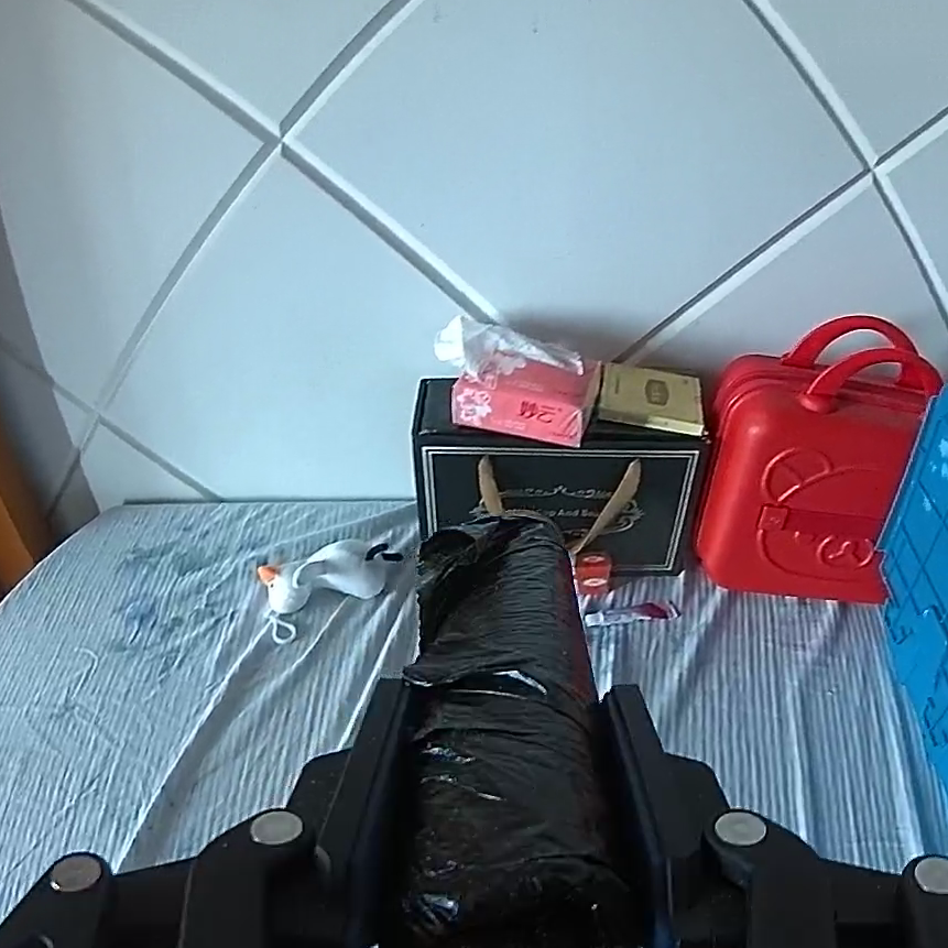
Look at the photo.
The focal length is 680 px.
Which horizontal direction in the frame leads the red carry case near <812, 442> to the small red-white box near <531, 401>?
left
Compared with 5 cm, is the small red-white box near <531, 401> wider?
yes
